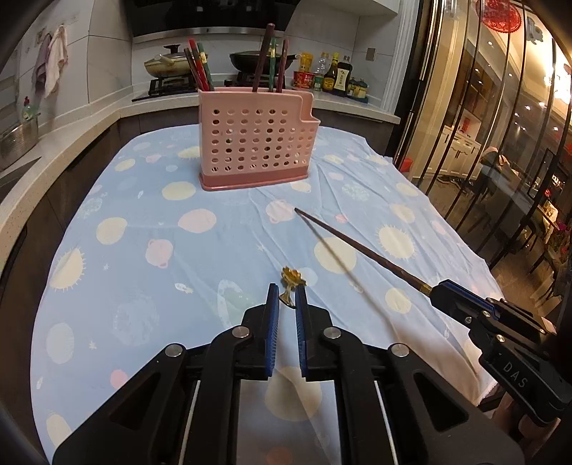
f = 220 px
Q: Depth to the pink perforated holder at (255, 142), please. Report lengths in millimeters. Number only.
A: 288
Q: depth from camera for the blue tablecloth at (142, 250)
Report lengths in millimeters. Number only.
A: 211
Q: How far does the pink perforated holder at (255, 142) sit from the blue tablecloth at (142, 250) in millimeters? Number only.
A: 203
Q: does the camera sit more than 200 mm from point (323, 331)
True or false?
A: false
